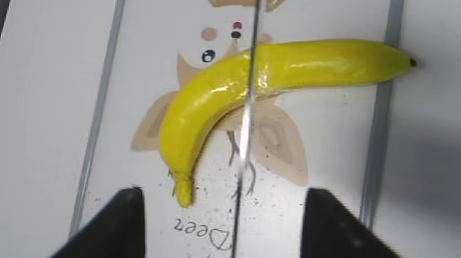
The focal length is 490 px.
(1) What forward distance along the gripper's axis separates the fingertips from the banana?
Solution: The banana is 20.6 centimetres ahead.
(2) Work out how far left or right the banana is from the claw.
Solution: Around 6.7 centimetres to the right.
